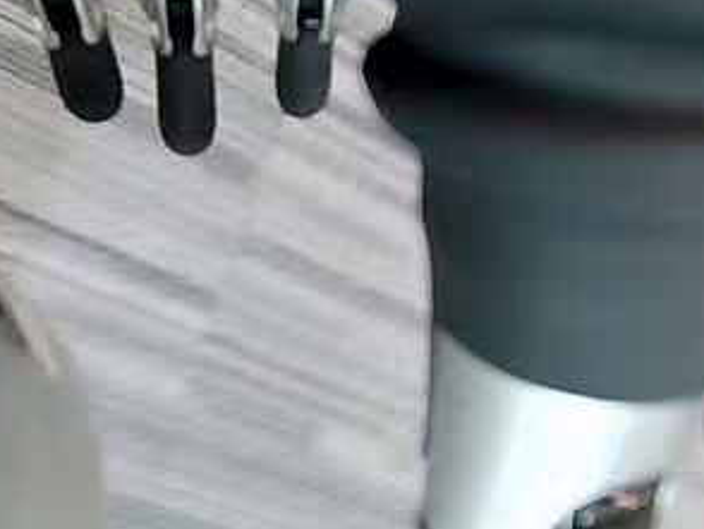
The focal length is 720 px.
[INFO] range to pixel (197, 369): 58.0 centimetres
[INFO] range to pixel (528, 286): 6.2 centimetres
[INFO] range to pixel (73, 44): 15.0 centimetres
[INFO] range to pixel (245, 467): 59.5 centimetres
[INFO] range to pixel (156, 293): 56.8 centimetres
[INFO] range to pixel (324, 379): 64.5 centimetres
